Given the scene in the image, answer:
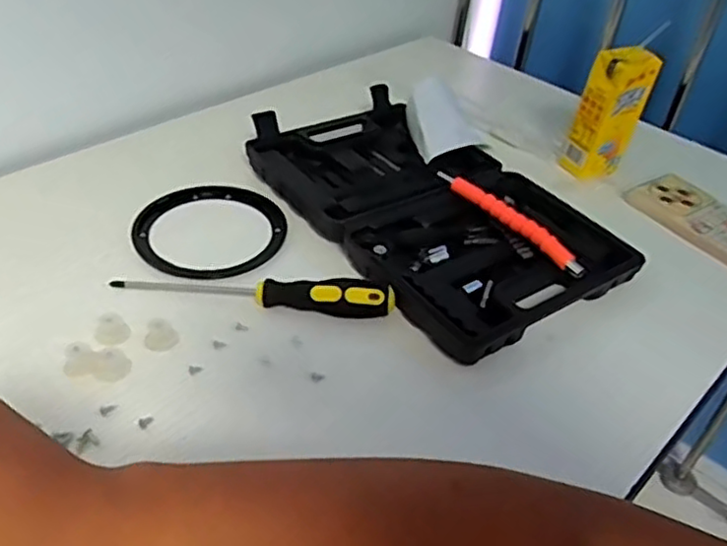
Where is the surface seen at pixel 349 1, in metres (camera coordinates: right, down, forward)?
(-0.027, -0.504, 1.269)

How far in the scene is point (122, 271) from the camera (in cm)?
57.0

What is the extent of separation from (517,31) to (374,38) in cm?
27.6

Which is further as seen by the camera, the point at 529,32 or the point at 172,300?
the point at 529,32

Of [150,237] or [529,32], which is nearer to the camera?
[150,237]

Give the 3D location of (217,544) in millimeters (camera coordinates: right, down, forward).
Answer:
(-56, 104, 263)

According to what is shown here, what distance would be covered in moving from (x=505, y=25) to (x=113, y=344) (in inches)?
35.46

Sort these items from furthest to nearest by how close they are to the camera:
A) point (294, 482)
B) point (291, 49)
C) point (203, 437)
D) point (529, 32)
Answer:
point (291, 49) → point (529, 32) → point (203, 437) → point (294, 482)

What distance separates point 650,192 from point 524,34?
0.498m

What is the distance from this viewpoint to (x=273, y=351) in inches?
20.29

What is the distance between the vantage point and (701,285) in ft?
2.254

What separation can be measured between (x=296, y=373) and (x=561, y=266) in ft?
0.789

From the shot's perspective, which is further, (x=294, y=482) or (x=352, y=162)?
(x=352, y=162)

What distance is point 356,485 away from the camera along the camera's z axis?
0.993ft

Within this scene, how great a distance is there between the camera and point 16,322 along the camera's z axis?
1.693 feet

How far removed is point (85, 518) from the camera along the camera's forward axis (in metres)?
0.239

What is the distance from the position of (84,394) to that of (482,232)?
36.8 cm

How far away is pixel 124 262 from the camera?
22.91 inches

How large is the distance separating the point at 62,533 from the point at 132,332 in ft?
0.953

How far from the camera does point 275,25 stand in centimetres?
142.4

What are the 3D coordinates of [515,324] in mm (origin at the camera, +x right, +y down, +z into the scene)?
(116, 40, 523)

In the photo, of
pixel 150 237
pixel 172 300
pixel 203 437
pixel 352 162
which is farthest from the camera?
pixel 352 162

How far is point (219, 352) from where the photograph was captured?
0.508 metres
